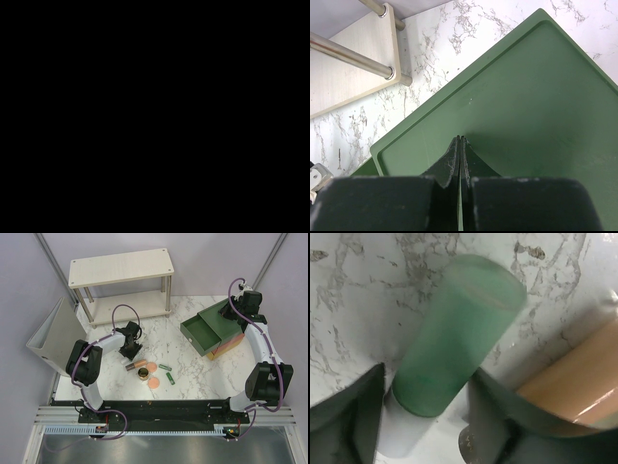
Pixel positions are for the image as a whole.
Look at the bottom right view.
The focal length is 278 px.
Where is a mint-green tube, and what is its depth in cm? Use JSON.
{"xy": [457, 333], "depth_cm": 10.6}
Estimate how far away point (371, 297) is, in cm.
12.9
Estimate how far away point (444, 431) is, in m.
0.19
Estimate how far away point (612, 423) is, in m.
0.15
